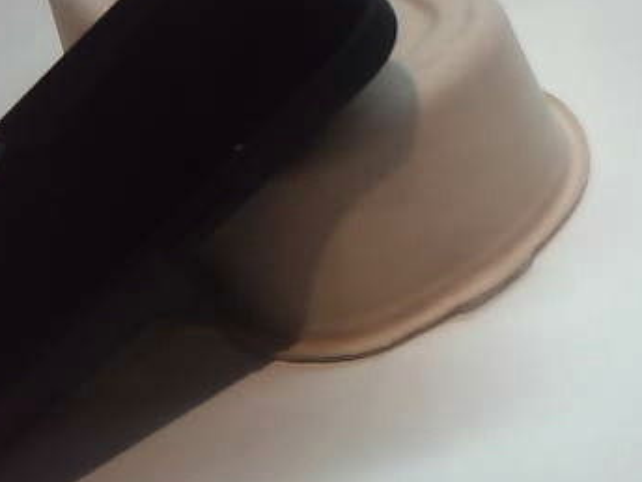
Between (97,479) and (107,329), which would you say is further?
(97,479)

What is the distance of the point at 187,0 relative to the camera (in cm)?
19.7

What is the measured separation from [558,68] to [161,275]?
5.63 inches

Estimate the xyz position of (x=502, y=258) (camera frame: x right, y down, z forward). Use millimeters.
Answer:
(45, 4, 207)

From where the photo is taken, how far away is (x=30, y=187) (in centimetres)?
19.9

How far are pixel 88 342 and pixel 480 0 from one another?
4.66 inches

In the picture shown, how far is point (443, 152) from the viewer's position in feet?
0.630

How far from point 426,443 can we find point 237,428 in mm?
46

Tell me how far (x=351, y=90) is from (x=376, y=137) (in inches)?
0.79

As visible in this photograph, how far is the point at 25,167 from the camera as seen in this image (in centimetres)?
20.4

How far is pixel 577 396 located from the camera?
0.181 metres

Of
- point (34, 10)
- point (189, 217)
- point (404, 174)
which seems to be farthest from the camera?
point (34, 10)

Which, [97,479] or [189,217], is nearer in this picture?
[189,217]

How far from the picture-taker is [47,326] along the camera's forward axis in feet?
0.583

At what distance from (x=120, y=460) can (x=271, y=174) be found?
0.268ft

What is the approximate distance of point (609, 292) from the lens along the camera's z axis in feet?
0.640

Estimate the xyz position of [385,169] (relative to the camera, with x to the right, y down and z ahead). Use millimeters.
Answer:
(14, -16, 189)

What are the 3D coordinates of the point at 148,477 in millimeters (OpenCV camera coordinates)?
(-39, 54, 201)

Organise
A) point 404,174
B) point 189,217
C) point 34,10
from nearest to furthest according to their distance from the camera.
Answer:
point 189,217
point 404,174
point 34,10

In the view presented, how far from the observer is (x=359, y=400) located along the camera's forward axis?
7.75 inches

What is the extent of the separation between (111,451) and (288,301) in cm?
5.4

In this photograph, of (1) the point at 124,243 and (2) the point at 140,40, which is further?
(2) the point at 140,40

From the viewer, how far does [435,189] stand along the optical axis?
0.194 m
